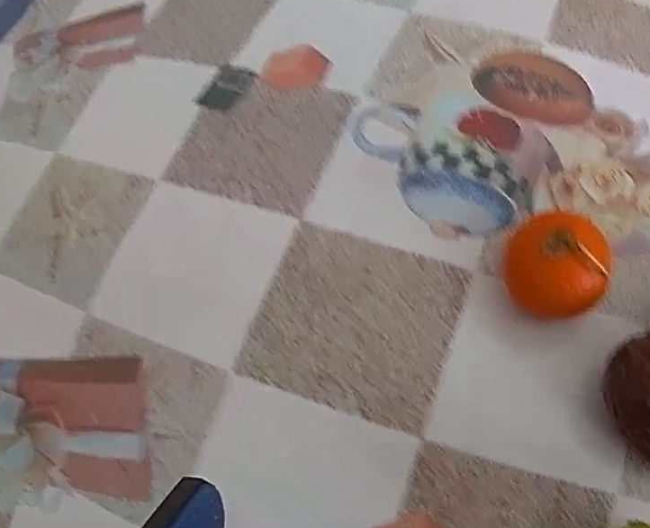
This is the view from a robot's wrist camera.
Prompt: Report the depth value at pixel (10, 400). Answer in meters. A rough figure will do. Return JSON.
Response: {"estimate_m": 0.19}

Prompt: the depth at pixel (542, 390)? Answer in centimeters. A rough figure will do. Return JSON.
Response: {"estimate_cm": 17}

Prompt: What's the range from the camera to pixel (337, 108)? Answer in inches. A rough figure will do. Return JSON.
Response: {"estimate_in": 9}

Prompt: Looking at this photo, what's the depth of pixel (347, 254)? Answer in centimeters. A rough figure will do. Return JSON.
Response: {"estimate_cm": 20}

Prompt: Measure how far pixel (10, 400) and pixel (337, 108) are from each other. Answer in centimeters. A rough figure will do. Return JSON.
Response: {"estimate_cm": 18}

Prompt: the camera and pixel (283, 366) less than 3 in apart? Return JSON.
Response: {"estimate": false}

